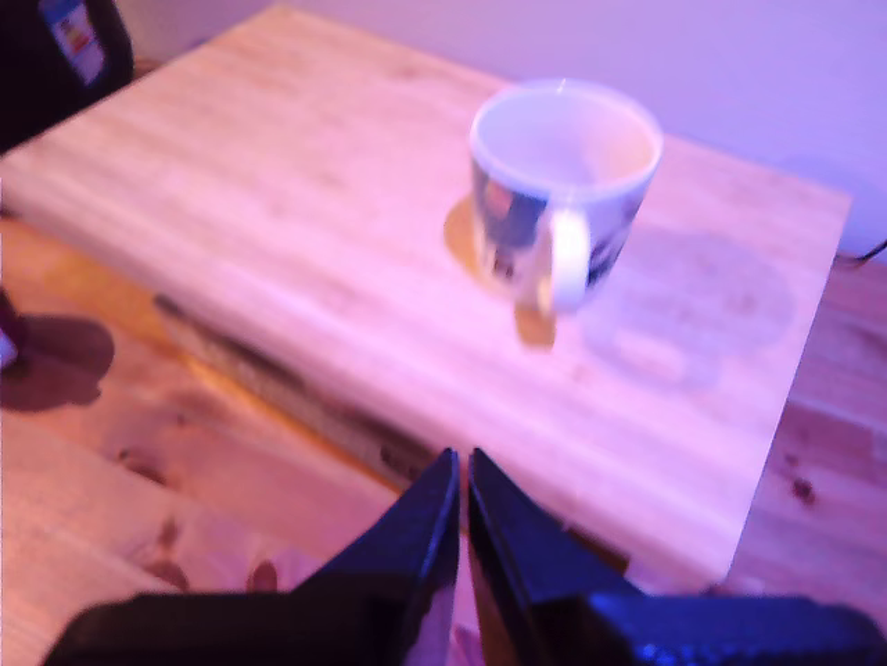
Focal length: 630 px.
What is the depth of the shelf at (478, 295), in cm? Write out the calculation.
True span ~ 47.6 cm
Edges: (29, 144), (785, 398)
Span in pixels = sqrt((785 - 29)**2 + (398 - 144)**2) = 798 px
Distance from the camera = focal length * true span / span in pixels = 630 * 47.6 / 798 = 37.6 cm
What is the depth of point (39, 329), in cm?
49.5
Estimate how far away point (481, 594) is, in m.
0.108
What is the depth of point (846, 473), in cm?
42.7
